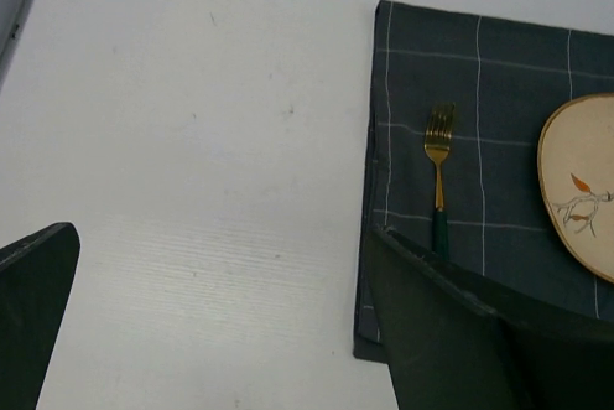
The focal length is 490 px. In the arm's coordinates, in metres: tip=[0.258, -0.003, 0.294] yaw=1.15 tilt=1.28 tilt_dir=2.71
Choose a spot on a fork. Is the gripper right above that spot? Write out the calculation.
Fork: at (440, 124)
Spot straight below the gripper: (216, 328)
Offset right in the picture: about 0.214 m
Offset up in the picture: about 0.191 m
Picture right, in the arm's axes = (cos(yaw), sin(yaw)) = (cos(1.15), sin(1.15)) = (0.408, 0.913)
Picture up, in the arm's axes = (-sin(yaw), cos(yaw)) = (-0.913, 0.408)
Move = offset right * picture right + offset up * picture up = 0.214 * (0.408, 0.913) + 0.191 * (-0.913, 0.408) = (-0.087, 0.273) m
New position = tip + move = (0.258, -0.003) + (-0.087, 0.273) = (0.171, 0.270) m
Length of the move = sqrt((-0.087)^2 + 0.273^2) = 0.287 m
Lined up (within 0.02 m)? 0.287 >= 0.02, so no
